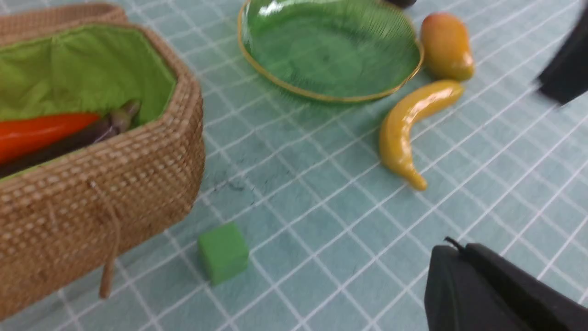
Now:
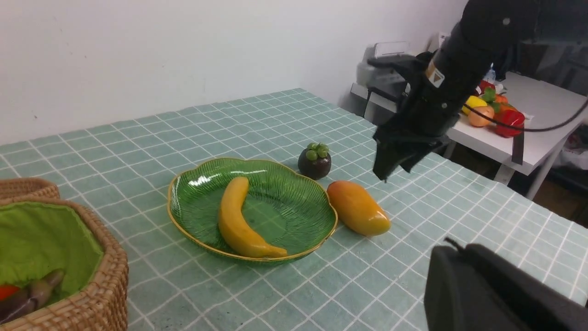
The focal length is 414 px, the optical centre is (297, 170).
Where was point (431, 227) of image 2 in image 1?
[528, 72]
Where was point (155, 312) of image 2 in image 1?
[231, 147]
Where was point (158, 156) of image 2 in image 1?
out of view
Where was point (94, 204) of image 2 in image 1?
[165, 33]
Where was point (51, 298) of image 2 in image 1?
[130, 126]
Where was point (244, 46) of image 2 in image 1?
out of view
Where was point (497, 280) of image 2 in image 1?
on the gripper
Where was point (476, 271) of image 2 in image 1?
on the gripper
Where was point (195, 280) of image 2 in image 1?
[268, 117]
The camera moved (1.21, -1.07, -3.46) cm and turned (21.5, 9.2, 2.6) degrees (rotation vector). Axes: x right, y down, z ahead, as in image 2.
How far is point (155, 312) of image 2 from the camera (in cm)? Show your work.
In image 1: (231, 147)
Lens distortion: small
Without the rotation = (231, 147) rotated by (-21.5, -9.2, -2.6) degrees = (157, 315)
Parallax in y = 315 - 312 = 3 px, too small to triangulate
Depth by eye ≈ 48.4 cm
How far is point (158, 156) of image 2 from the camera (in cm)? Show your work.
In image 1: out of view, so can't triangulate
Depth by eye ≈ 79.0 cm
